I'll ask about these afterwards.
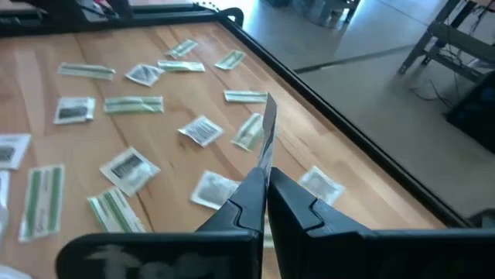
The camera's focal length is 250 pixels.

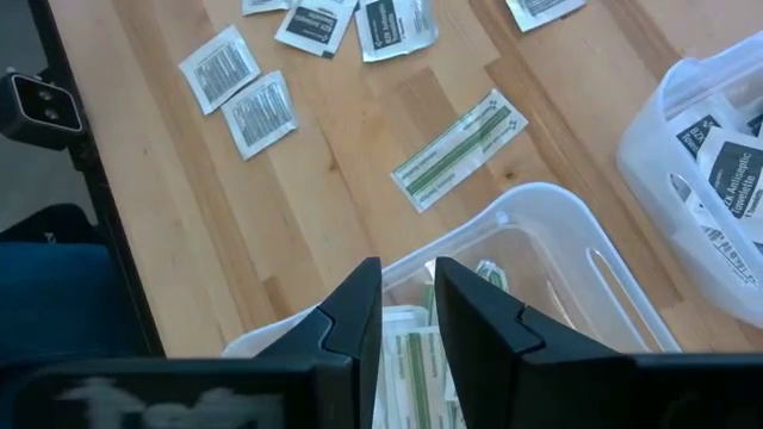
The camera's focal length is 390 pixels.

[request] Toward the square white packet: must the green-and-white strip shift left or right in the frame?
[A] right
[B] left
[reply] B
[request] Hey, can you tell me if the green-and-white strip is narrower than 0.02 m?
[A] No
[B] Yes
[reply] A
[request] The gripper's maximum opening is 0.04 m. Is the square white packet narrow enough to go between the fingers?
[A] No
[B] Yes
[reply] A
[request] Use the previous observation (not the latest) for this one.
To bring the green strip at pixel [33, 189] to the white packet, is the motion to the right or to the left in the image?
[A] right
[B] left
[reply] A
